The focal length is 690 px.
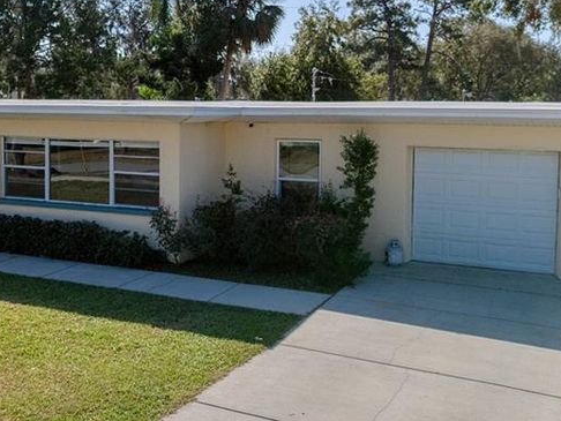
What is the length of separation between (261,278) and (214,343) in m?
3.13

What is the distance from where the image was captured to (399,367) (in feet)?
23.8

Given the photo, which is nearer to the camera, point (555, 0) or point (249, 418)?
point (249, 418)

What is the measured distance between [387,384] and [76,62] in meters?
24.8

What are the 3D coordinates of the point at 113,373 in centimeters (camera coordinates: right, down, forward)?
(-162, 156, 666)

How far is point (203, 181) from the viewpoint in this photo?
39.5 feet

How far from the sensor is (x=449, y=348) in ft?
25.8

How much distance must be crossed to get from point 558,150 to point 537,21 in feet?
33.5

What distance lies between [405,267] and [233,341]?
15.6 feet

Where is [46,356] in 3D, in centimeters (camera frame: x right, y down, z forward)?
(-240, 150, 701)

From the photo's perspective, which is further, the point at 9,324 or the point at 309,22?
the point at 309,22

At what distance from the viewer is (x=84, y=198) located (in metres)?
12.2

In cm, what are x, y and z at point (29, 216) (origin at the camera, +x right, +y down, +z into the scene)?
(-459, 11, 1231)

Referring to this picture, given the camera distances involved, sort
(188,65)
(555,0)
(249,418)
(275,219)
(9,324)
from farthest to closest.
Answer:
(188,65)
(555,0)
(275,219)
(9,324)
(249,418)

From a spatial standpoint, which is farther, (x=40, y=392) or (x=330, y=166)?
(x=330, y=166)

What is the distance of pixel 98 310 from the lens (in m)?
8.74

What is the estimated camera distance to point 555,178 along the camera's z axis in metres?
11.1

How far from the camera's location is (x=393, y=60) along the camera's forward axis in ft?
145

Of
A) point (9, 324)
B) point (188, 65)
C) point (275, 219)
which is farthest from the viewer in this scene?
point (188, 65)

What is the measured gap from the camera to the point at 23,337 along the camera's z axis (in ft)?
24.9

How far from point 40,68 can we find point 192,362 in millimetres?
23990

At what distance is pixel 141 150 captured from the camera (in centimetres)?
1168

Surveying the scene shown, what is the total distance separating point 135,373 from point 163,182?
5.23 m
